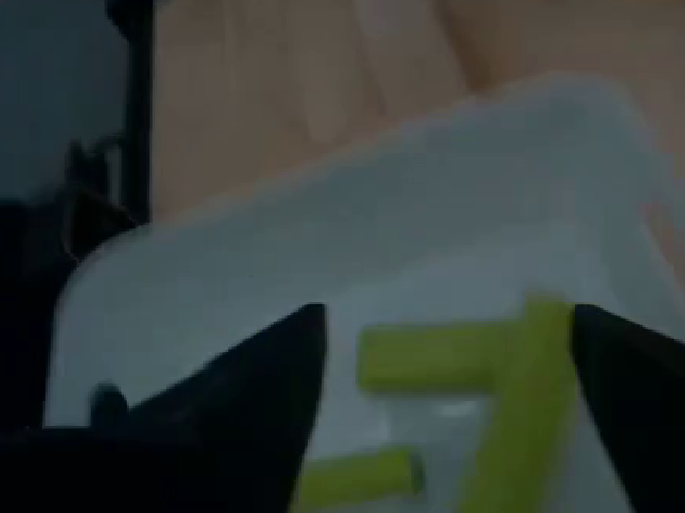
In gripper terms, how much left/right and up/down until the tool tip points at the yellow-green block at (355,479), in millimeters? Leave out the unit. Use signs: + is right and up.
(-29, -88)
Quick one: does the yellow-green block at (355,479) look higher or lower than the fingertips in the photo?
lower
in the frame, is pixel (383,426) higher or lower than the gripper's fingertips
lower
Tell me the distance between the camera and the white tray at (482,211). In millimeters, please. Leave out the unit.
206
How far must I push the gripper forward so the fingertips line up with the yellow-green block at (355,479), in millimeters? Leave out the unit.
41
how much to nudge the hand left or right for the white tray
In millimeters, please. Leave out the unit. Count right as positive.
21
